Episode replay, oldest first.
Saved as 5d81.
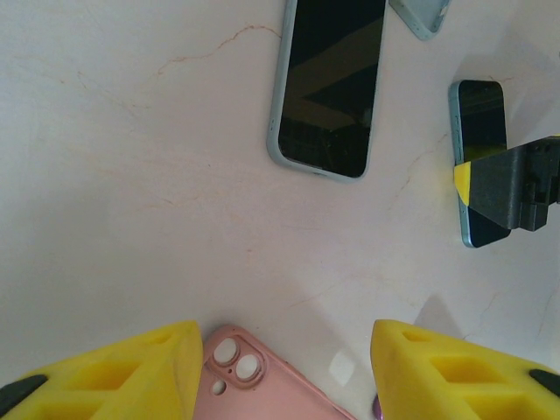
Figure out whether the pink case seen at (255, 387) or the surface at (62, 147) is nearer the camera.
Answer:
the surface at (62, 147)
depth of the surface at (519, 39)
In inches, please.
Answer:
approximately 14.0 inches
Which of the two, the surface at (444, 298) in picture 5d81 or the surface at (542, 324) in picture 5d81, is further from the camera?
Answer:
the surface at (542, 324) in picture 5d81
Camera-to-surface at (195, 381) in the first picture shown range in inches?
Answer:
approximately 3.5 inches
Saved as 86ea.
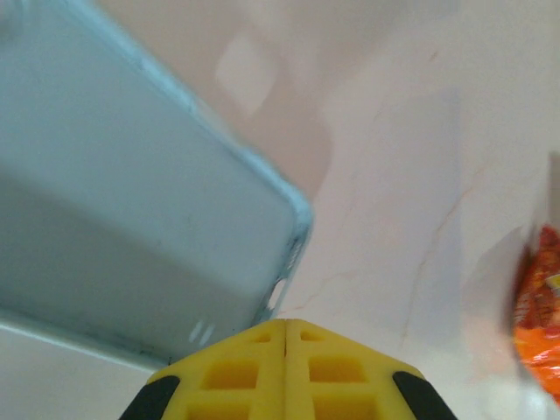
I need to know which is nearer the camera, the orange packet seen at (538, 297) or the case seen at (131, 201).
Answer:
the case
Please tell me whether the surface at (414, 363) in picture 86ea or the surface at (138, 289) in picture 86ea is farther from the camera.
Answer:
the surface at (414, 363) in picture 86ea
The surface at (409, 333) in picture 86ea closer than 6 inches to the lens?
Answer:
no
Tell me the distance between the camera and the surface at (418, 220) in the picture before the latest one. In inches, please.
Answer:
approximately 10.7 inches
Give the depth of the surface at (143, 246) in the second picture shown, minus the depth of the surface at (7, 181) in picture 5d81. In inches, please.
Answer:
-1.5 inches
